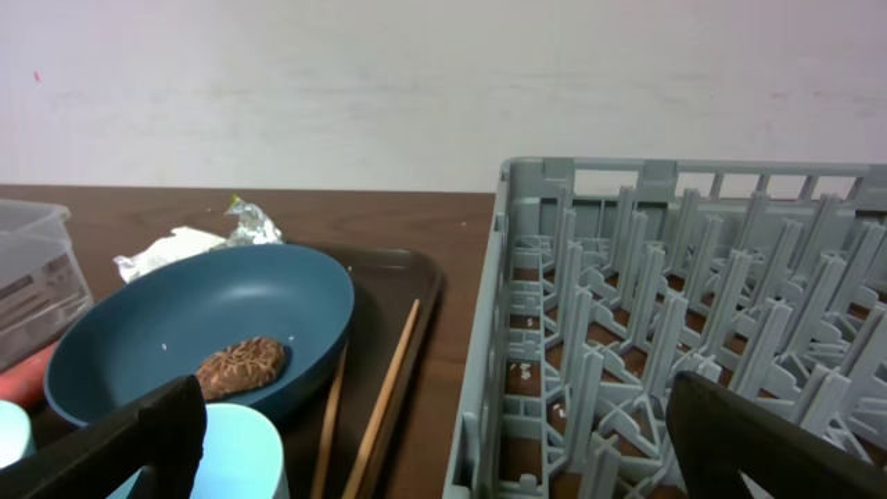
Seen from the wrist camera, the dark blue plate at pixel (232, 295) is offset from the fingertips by 0.187 m to the left.
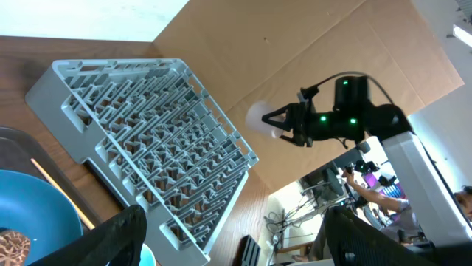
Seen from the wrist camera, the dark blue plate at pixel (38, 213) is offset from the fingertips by 0.293 m to the left.
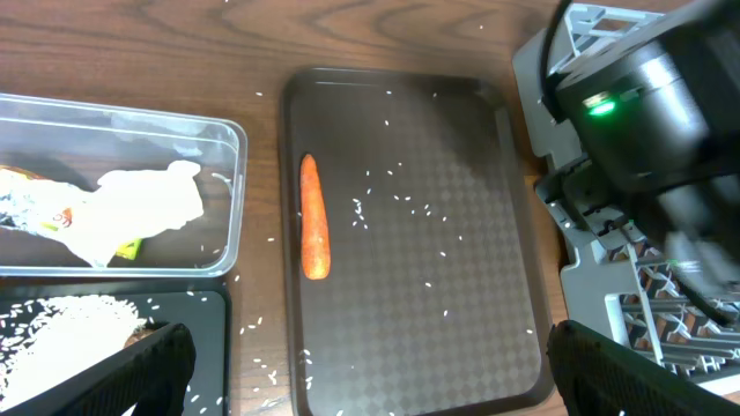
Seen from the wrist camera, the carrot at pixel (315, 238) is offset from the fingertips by 0.058 m to the left.
